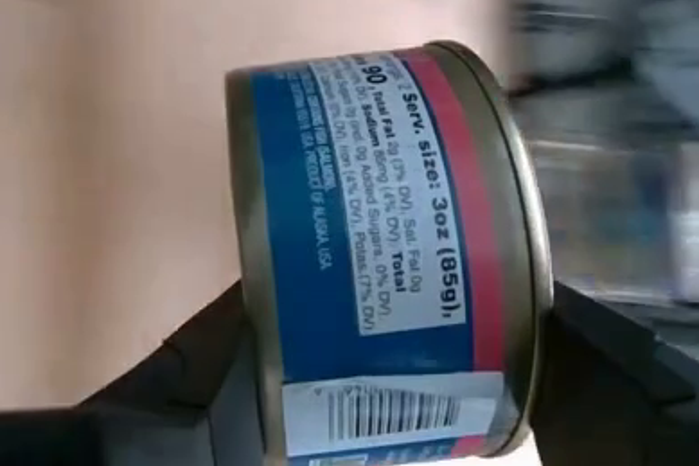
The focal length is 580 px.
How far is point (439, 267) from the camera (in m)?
0.081
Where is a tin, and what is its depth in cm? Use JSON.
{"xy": [380, 259], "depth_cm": 8.0}
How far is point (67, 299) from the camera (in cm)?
22.9
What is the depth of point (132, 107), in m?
0.255
